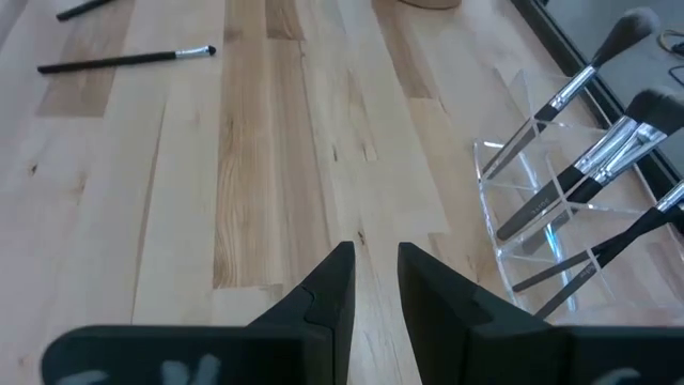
1. Find the distance between pixel [647, 218] and the camera. Answer in centimeters. Answer in a sentence.
It's roughly 20.0 centimetres from the lens.
2. Is it the case that pixel [488, 114] is closer to the camera than pixel [82, 197]?
No.
3. which one is more distant pixel [352, 160] or pixel [561, 208]
Tell me briefly.
Pixel [352, 160], by depth.
4. 50 centimetres — is pixel [541, 118] closer than that to the camera?
Yes.
5. What is the distance between the camera and pixel [461, 52] (centimeters)? Answer in a sentence.
It's 40.7 centimetres away.
6. Straight-line distance, pixel [488, 114] to pixel [82, 197] (centimeters)? Answer in a sentence.
I get 35.8 centimetres.
7. Based on this photo, what's the distance between pixel [541, 118] and pixel [647, 218] (centimeters)? Tell me briefly.
~10.7 centimetres
